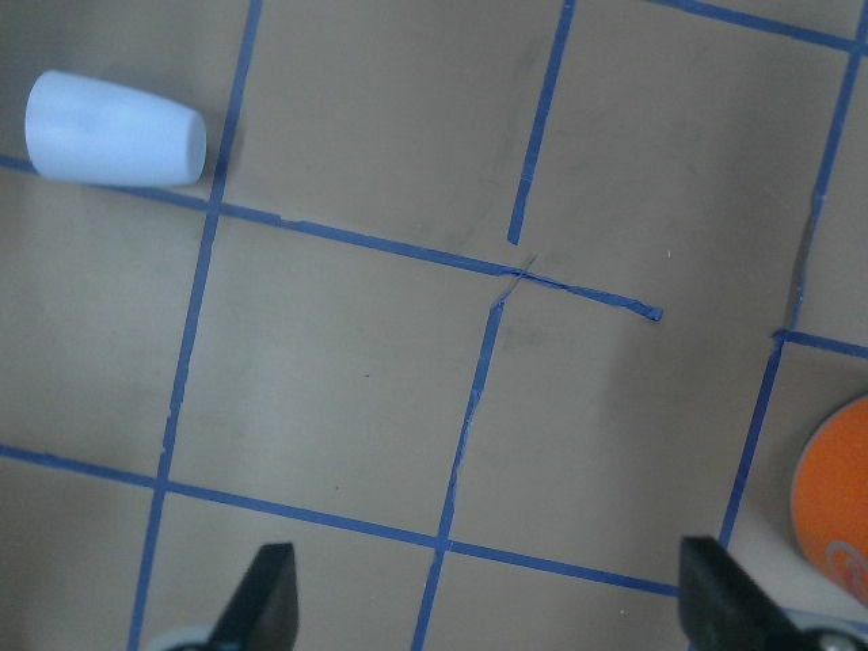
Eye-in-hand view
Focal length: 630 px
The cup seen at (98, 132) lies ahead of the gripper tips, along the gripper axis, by 29.5 cm.
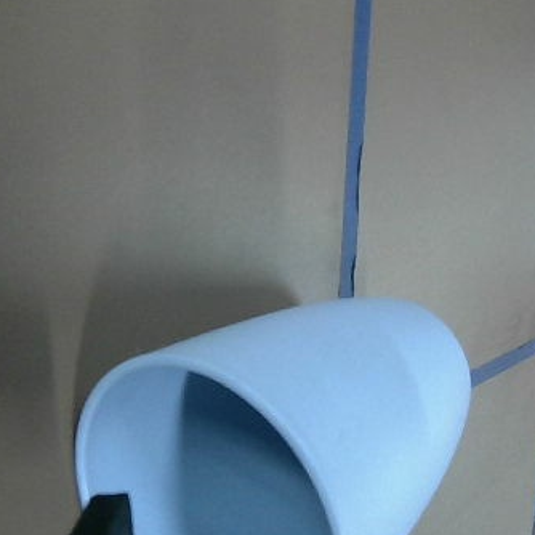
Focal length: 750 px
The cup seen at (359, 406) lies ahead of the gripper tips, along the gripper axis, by 1.4 cm.
